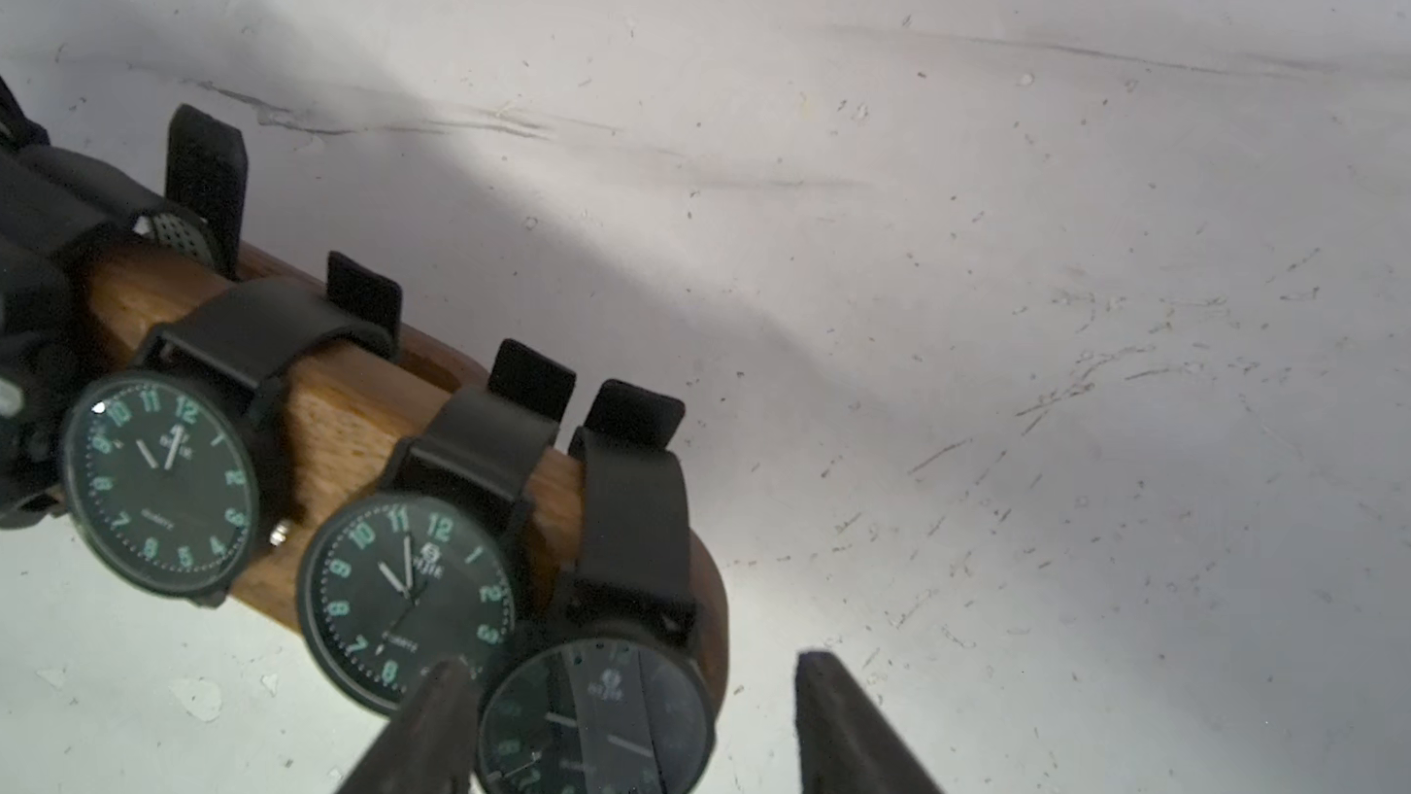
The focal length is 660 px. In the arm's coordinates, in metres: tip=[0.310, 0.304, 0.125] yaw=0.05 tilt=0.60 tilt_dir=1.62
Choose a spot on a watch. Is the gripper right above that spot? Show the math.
Watch: pixel (594, 735)
Going straight down, the gripper lands at: (630, 673)
Error right in the image ≈ -0.005 m
Error up in the image ≈ -0.010 m
Image right, in the arm's axes = (cos(yaw), sin(yaw)) = (cos(0.05), sin(0.05)) = (0.999, 0.050)
Image up, in the arm's axes = (-sin(yaw), cos(yaw)) = (-0.050, 0.999)
Move = error right · image right + error up · image up = -0.005 · (0.999, 0.050) + (-0.010) · (-0.050, 0.999) = (-0.004, -0.010) m
Goal = tip + move = (0.310, 0.304) + (-0.004, -0.010) = (0.306, 0.294) m
Distance to move = √((-0.004)² + (-0.010)²) = 0.011 m
Lined up (within 0.02 m)? 0.011 < 0.02, so yes
